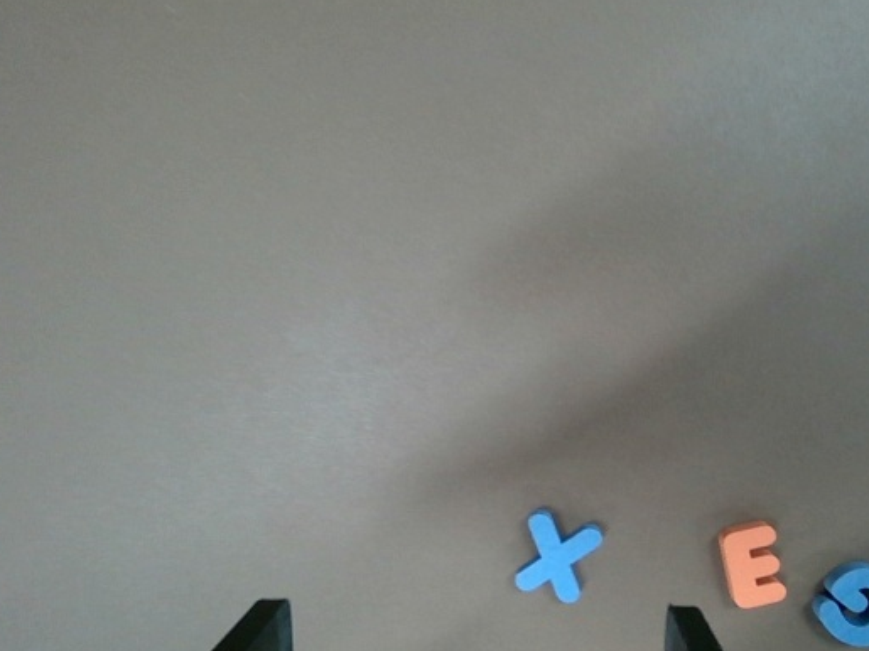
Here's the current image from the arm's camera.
the orange letter distance along gripper axis: 90 mm
side offset the orange letter: right 102 mm
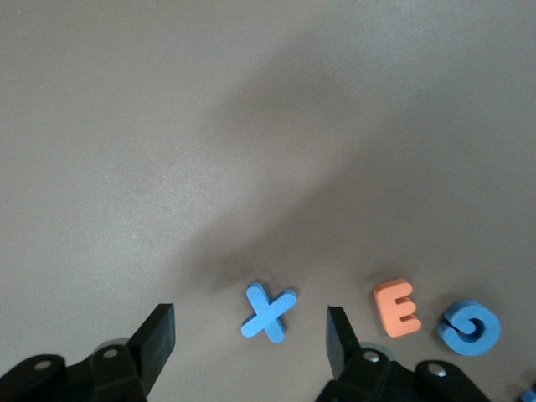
the orange letter distance along gripper axis: 26 mm
side offset the orange letter: right 85 mm
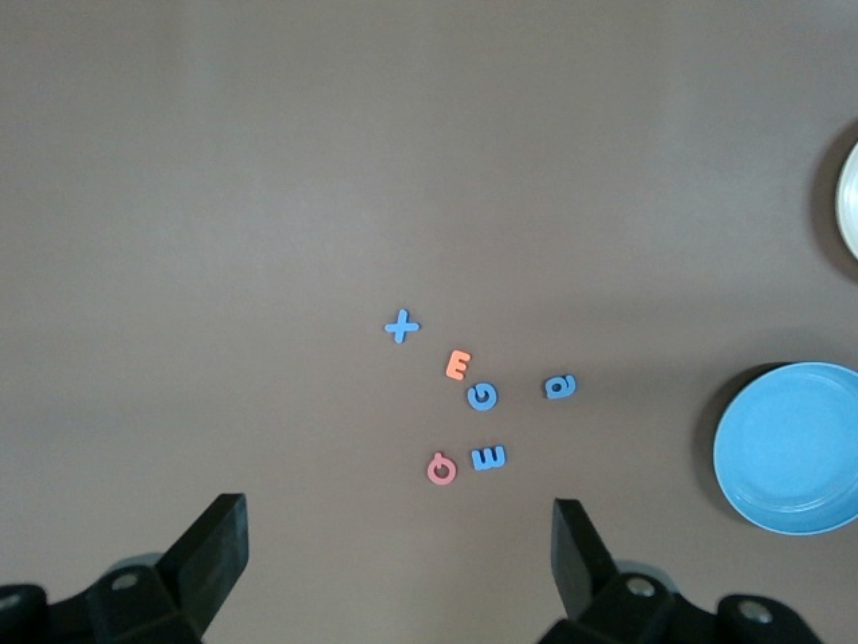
the orange letter distance along gripper axis: 430 mm
side offset the orange letter: right 38 mm
